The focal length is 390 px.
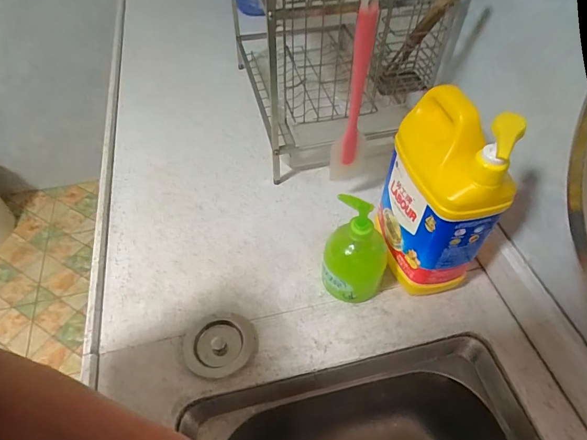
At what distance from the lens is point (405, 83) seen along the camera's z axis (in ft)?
1.82

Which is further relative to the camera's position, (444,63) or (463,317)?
(444,63)

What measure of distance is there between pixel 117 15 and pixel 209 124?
0.39 meters

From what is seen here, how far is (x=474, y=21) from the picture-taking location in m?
0.54

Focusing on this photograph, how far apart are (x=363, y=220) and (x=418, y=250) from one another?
0.09m

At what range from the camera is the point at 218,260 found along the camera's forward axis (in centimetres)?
59.5

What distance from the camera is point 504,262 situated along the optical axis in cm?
54.3

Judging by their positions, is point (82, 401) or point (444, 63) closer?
point (82, 401)

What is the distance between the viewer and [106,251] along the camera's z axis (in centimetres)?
60.1

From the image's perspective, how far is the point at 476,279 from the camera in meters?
0.57

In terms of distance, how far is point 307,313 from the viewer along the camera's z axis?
0.54m

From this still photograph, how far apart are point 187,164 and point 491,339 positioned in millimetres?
590

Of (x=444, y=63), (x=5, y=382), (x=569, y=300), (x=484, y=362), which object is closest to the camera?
(x=5, y=382)

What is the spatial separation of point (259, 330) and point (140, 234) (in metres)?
0.26

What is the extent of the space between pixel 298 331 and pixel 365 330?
90 mm

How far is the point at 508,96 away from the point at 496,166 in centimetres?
14.5

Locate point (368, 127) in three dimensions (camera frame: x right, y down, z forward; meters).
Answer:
(0.114, -0.140, 0.591)

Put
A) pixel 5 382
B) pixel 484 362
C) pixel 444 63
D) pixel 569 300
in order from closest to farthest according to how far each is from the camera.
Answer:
pixel 5 382 < pixel 569 300 < pixel 484 362 < pixel 444 63

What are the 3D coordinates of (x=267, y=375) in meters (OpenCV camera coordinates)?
(-0.032, 0.193, 0.489)

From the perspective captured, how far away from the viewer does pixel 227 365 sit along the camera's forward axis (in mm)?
486

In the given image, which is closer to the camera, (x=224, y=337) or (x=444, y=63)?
(x=224, y=337)

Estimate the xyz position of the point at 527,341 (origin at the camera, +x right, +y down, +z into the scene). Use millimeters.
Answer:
(305, 159, 511)

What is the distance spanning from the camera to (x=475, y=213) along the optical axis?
0.42 m
